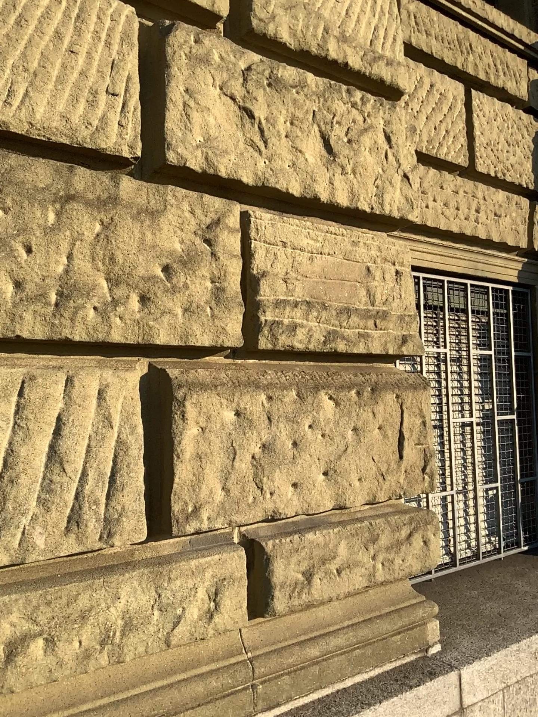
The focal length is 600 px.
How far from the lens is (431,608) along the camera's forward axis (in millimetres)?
2189

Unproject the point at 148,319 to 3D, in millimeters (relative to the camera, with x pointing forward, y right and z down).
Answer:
(1571, -315, -83)

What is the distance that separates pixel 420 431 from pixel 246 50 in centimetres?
142

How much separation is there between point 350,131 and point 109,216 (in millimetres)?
997

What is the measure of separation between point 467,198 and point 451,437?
1.26 meters

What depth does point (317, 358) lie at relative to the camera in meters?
1.96

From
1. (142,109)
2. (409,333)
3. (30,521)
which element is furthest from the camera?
(409,333)

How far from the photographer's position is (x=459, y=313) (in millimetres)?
3186

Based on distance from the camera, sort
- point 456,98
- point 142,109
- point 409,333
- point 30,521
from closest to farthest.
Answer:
point 30,521, point 142,109, point 409,333, point 456,98

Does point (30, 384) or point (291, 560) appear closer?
point (30, 384)

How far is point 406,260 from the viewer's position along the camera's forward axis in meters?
2.34

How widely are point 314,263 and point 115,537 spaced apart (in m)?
1.05

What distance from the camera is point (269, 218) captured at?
190 cm

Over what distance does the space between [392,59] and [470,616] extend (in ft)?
7.45

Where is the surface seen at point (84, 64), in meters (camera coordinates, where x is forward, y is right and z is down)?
(1.56, -0.48, -0.75)

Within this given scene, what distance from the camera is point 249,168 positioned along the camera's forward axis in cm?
183

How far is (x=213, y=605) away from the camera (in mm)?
1604

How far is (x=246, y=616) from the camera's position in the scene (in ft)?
5.54

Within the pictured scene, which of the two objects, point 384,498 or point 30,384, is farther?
point 384,498

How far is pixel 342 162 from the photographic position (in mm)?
2061

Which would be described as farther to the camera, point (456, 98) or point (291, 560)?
point (456, 98)

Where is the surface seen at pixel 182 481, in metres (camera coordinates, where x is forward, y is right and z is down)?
(1.59, -0.23, 0.35)

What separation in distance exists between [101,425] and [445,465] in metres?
2.24
